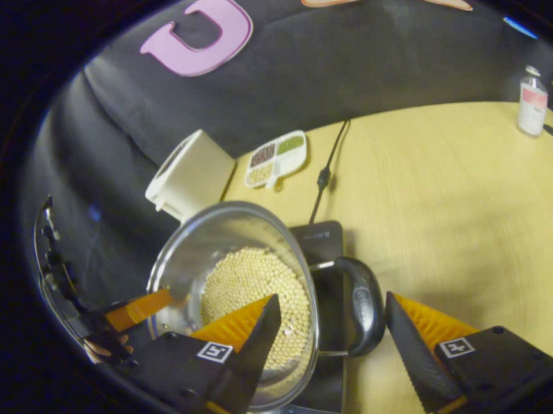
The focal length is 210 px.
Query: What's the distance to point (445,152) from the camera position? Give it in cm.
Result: I'd say 24 centimetres.
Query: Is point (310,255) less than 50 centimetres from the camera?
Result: yes
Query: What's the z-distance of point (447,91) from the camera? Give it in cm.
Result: 26 centimetres.
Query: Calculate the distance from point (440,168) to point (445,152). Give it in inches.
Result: It comes to 2 inches.
